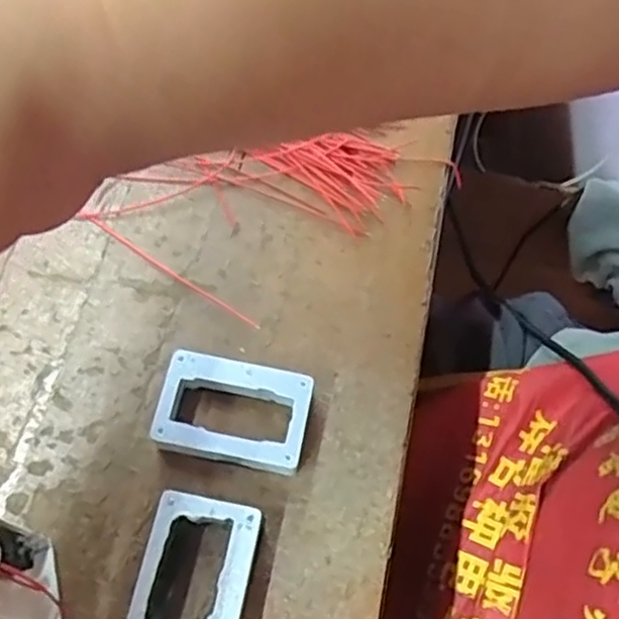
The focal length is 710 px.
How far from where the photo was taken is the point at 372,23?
0.164 m

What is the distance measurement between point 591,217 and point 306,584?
1.767 ft

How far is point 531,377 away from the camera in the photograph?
41.0 centimetres

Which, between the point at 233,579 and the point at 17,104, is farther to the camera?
the point at 233,579

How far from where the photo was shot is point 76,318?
1.036 feet

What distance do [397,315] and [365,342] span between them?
0.067 feet

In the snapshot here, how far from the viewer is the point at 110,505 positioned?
0.935ft

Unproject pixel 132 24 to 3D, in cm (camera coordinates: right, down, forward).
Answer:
(-3.4, -5.5, 13.7)

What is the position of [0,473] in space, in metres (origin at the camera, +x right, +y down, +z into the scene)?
(-0.126, 0.067, 0.288)

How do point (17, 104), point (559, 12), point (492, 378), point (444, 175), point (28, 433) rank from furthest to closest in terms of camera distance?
point (492, 378)
point (444, 175)
point (28, 433)
point (559, 12)
point (17, 104)

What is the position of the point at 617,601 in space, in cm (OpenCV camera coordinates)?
(12.1, 11.5, 27.8)

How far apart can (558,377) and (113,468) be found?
0.837ft

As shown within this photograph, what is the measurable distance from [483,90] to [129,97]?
0.116 metres

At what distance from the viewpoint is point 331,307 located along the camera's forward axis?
0.325m

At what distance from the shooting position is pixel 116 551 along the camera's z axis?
0.913ft

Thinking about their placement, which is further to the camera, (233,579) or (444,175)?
(444,175)

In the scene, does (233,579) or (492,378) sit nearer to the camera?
(233,579)

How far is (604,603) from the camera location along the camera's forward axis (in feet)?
0.931

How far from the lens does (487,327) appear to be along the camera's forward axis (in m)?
0.448

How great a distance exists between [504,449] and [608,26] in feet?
0.816

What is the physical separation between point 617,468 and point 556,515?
0.037 m

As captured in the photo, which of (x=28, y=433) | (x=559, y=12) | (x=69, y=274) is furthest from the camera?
(x=69, y=274)

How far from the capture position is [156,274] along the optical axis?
32.7cm
